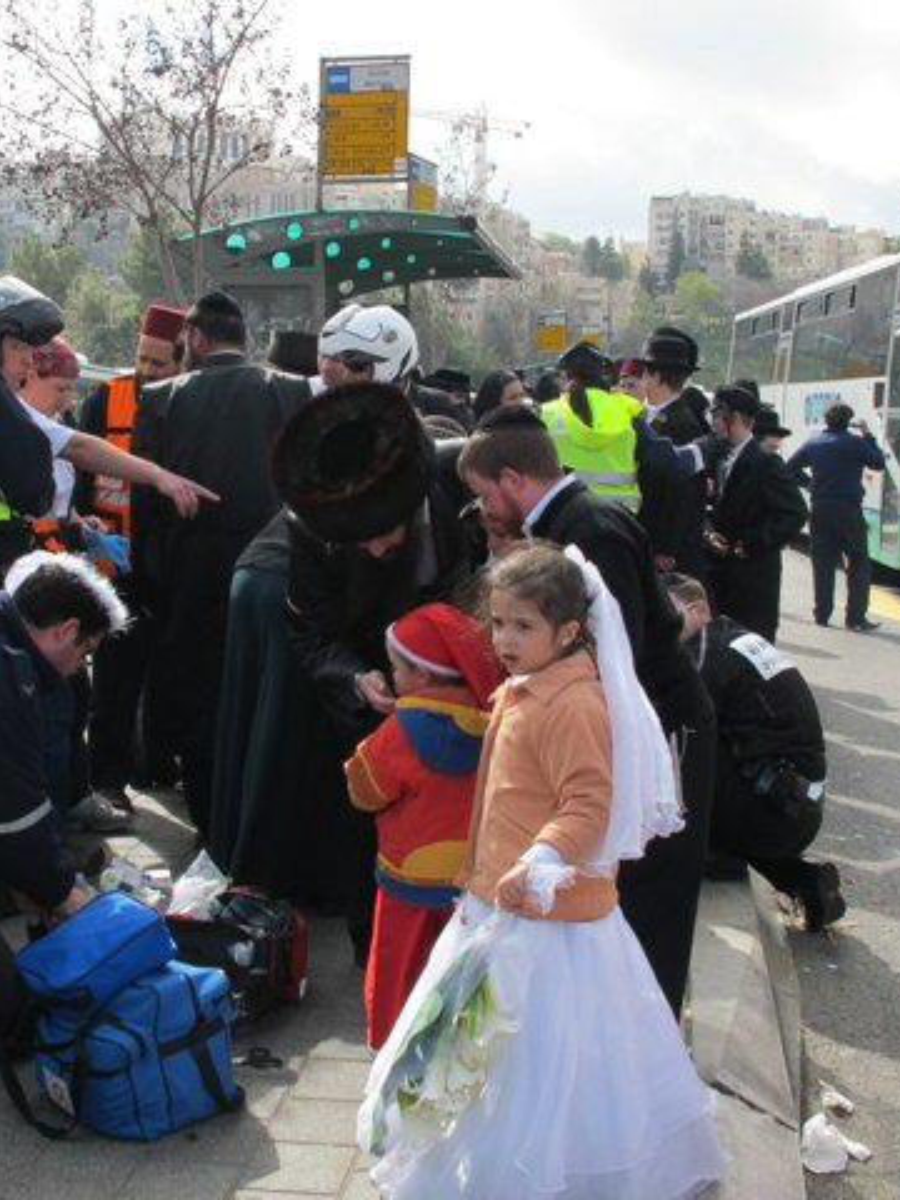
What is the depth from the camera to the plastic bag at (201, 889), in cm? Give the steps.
Edges: (213, 861), (167, 916)
Real size across the view ≈ 21.6 cm
Size in the image = √((213 − 167)² + (916 − 861)²) = 72 px
Focal length ≈ 1600 px
Distance from the camera = focal length × real size ÷ size in the image = 1600 × 21.6 ÷ 72 = 480.0 cm
